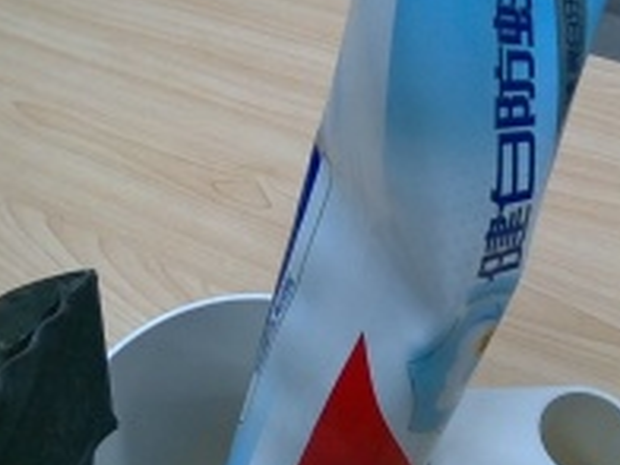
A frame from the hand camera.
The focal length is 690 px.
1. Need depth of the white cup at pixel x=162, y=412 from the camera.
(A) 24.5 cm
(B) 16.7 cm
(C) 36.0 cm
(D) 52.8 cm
B
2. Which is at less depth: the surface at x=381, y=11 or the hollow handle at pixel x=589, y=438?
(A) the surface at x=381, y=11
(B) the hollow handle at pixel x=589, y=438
A
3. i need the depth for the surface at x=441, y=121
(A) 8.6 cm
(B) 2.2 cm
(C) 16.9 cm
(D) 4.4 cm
A
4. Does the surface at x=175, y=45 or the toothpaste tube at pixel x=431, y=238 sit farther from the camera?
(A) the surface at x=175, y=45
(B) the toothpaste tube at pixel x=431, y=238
A
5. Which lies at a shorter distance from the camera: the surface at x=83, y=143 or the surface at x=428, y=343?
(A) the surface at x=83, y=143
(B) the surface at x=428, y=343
B
